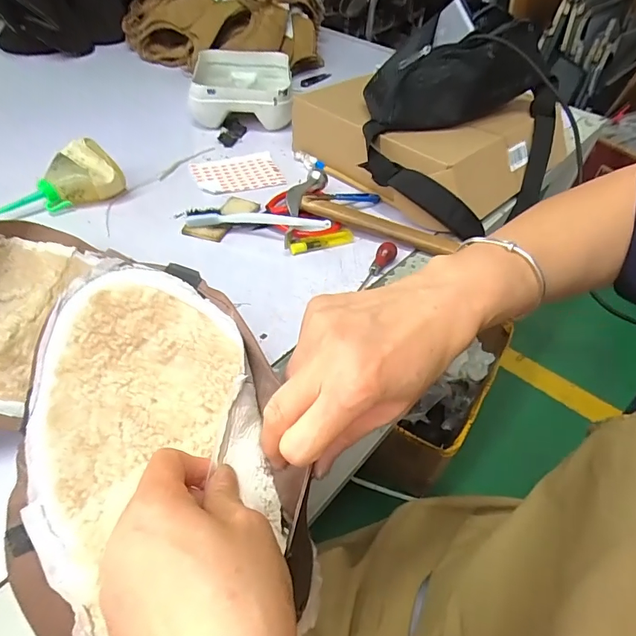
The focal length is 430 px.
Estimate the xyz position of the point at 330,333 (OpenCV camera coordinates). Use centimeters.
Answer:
(0.6, 0.8, 21.6)

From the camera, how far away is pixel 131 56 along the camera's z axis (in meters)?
0.895

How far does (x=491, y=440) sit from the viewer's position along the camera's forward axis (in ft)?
4.425

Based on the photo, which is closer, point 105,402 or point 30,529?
point 30,529

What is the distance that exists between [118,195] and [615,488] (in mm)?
574

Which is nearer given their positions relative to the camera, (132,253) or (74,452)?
(74,452)

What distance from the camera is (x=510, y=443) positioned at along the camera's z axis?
1.343m

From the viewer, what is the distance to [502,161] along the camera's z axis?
1.904ft

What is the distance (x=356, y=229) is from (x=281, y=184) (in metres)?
0.150

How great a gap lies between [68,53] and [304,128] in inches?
23.03

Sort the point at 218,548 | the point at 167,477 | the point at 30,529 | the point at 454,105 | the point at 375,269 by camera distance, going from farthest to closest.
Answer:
the point at 454,105 > the point at 375,269 > the point at 30,529 > the point at 167,477 > the point at 218,548

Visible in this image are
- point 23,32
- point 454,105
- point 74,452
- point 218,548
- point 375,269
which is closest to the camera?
point 218,548

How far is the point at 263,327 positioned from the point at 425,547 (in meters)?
0.265

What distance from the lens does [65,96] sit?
0.914 metres

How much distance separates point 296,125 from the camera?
2.045 ft

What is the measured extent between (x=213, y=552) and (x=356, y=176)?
1.730 feet

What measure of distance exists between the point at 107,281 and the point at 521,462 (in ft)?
4.509

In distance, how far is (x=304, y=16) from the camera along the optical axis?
2.998 feet

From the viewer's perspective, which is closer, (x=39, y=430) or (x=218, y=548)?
(x=218, y=548)

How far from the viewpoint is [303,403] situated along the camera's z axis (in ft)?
0.703

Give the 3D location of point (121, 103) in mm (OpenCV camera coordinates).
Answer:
(-425, -463, 934)

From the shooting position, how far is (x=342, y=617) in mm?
379

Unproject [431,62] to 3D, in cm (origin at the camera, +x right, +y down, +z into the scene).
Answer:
(14.2, -32.0, 54.3)
